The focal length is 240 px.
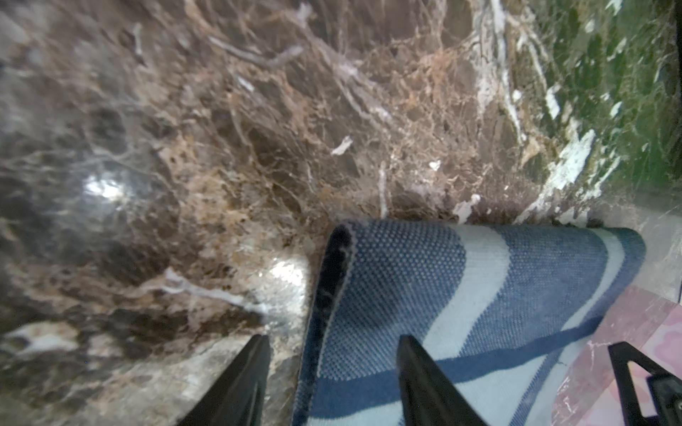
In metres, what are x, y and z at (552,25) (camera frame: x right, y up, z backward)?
(0.103, 0.082, -0.111)

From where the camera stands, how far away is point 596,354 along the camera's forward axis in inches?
13.81

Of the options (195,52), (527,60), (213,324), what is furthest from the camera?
(527,60)

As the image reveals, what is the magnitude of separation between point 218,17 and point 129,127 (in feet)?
0.119

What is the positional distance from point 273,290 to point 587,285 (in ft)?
0.753

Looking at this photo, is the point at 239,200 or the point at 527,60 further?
the point at 527,60

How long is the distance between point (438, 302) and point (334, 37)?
0.112 metres

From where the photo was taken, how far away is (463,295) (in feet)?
0.393

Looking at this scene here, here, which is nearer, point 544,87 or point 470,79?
point 470,79

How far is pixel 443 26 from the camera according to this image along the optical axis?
90 mm

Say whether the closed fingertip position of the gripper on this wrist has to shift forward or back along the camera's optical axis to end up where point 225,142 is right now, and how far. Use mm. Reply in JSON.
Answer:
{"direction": "back", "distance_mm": 22}

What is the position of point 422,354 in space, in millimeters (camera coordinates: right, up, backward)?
(30, -46, -82)

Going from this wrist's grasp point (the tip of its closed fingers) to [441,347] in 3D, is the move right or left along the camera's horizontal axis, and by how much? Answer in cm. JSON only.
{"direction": "right", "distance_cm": 5.9}

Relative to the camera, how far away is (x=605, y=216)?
0.206 meters

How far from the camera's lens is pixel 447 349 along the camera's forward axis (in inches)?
5.27

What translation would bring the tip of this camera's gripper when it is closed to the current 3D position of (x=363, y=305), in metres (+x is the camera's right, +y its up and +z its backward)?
(0.012, 0.015, -0.002)

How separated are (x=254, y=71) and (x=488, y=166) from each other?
12.0 cm

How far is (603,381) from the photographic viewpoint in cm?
44.5

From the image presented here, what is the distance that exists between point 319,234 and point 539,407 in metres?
0.336

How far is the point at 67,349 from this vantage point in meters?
0.074

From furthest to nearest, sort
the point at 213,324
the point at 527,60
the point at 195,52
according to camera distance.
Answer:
the point at 527,60 > the point at 213,324 > the point at 195,52

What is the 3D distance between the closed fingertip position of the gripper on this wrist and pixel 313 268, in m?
0.030

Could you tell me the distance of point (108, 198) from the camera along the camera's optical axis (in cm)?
6.6

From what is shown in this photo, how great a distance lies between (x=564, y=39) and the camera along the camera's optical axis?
0.117 metres

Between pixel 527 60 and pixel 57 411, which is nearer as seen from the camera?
pixel 57 411

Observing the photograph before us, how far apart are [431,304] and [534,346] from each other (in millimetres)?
140

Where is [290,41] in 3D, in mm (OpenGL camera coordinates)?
(-13, 48, -72)
